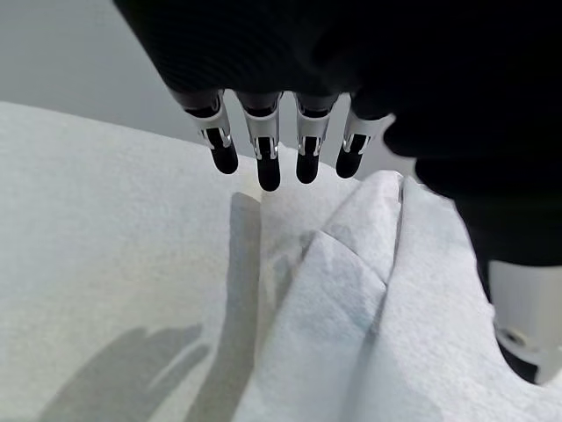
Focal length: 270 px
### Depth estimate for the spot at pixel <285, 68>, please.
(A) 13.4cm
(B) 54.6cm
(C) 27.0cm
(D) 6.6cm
D

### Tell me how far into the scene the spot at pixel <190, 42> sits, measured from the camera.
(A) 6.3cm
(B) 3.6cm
A

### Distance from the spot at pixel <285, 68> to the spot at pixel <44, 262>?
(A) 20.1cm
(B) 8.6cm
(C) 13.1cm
A

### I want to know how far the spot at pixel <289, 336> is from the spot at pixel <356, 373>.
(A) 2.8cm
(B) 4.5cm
B

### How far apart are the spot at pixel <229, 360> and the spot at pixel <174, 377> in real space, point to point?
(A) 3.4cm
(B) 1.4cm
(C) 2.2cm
A

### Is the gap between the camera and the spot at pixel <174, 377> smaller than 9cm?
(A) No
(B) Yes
A

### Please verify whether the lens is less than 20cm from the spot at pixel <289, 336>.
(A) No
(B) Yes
B

